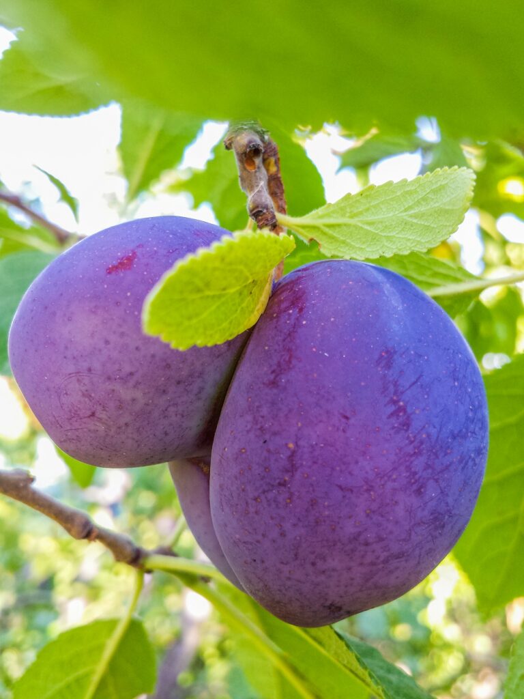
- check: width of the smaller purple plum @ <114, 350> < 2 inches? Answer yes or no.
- Yes
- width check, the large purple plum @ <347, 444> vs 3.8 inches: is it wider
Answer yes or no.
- No
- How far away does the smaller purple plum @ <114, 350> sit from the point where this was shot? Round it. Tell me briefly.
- The estimated depth of the smaller purple plum @ <114, 350> from the camera is 6 inches.
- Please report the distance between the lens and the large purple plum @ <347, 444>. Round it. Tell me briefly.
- From where the picture was taken, the large purple plum @ <347, 444> is about 6 inches away.
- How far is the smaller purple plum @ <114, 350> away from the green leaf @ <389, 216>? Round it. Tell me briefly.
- The straight-line distance between the smaller purple plum @ <114, 350> and the green leaf @ <389, 216> is 2 inches.
